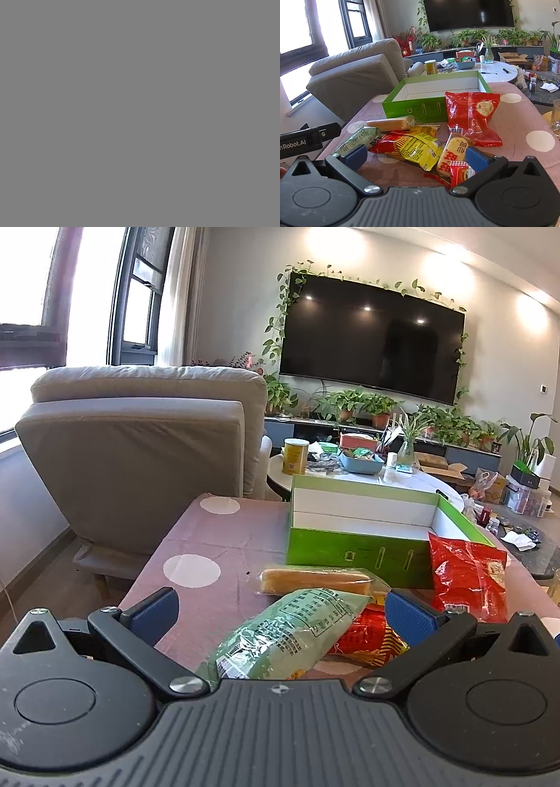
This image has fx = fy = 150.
depth at the green box at pixel (415,107) (meters): 0.4
farther from lens, the big red bag at pixel (473,113) or the small red packet at pixel (460,175): big red bag
camera range to the point at (421,56) (meters): 2.3
depth reading for the point at (432,117) (meters): 0.4
shallower of the point at (367,37) and the point at (402,52): point at (367,37)
the point at (421,56) distance from the green box at pixel (415,107) (meters): 2.2
nearer the camera, the point at (367,22) or the point at (307,77): point at (307,77)
